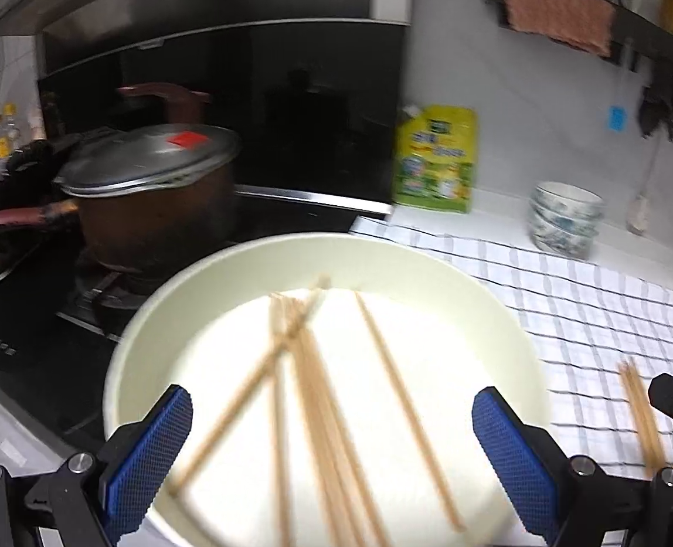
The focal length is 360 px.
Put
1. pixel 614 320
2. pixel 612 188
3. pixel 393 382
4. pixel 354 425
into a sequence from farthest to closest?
pixel 612 188 → pixel 614 320 → pixel 393 382 → pixel 354 425

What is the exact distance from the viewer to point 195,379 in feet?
0.85

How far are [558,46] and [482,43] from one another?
5.05 inches

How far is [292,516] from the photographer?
17.8cm

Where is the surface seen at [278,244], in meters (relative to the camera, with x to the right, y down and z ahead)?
(-0.052, -0.027, 0.320)

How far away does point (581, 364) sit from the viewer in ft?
1.02

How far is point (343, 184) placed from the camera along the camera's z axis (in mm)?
565

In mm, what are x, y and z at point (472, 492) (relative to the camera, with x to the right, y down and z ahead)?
(91, 143, 192)

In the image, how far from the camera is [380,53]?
43.0cm

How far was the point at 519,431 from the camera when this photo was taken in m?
0.08

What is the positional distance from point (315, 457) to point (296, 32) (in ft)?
1.72

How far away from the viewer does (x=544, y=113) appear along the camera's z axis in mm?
474

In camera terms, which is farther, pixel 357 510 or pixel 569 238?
pixel 569 238

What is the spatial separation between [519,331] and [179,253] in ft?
0.98

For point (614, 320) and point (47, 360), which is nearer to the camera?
point (47, 360)

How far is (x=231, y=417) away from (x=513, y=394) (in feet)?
0.68

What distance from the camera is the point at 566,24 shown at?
1.012 ft

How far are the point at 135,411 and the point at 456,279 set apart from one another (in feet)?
0.88

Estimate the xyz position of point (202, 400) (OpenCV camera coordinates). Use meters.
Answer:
(-0.100, 0.094, 0.242)

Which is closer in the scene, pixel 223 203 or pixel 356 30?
pixel 223 203

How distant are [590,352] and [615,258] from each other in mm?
307

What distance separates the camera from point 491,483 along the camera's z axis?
0.643 feet

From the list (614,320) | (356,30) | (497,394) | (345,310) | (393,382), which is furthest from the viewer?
(356,30)
